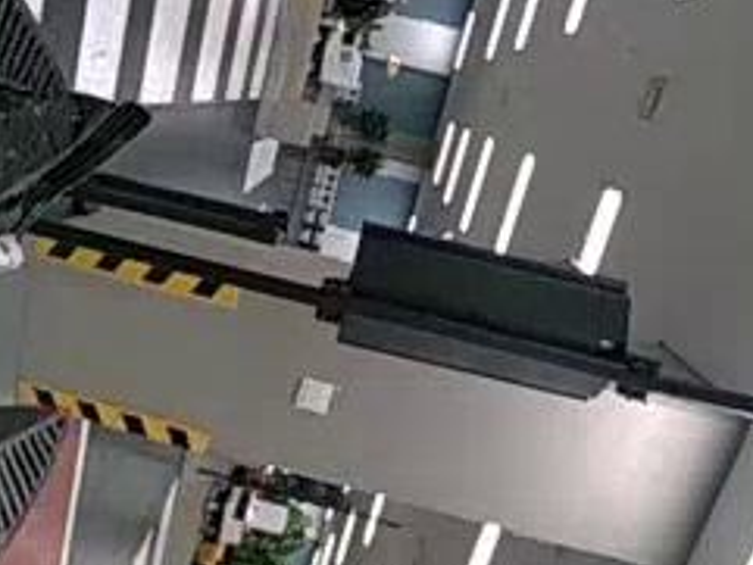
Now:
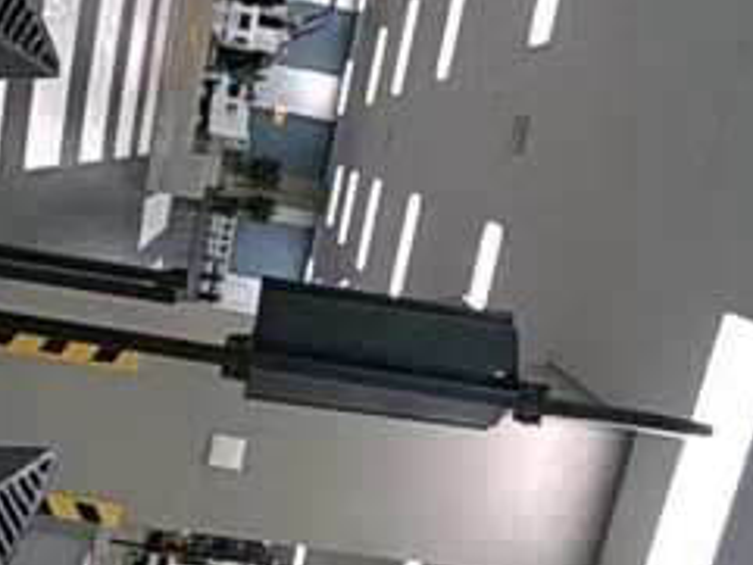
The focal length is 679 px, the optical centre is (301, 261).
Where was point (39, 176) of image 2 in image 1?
[152, 112]
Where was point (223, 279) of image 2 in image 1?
[323, 230]
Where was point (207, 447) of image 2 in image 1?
[295, 390]
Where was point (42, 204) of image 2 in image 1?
[154, 140]
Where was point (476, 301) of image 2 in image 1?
[587, 267]
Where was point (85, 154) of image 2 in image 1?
[198, 93]
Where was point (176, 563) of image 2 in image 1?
[258, 498]
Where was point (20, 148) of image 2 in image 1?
[136, 83]
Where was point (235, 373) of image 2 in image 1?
[330, 316]
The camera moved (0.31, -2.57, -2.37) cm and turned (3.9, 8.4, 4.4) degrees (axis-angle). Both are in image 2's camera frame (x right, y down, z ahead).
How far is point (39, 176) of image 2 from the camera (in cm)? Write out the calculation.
Match in image 1: (152, 112)
Lens distortion: small
Corrected for the turn = (152, 112) rotated by (-3.9, -8.4, -4.4) degrees = (36, 170)
Parallax in y = 170 − 176 = -6 px, too small to triangulate
Estimated depth ≈ 314.8 cm
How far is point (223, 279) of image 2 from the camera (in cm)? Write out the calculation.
Match in image 1: (323, 230)
Lens distortion: small
Corrected for the turn = (323, 230) rotated by (-3.9, -8.4, -4.4) degrees = (223, 278)
Parallax in y = 278 − 279 = -1 px, too small to triangulate
Estimated depth ≈ 1070.9 cm
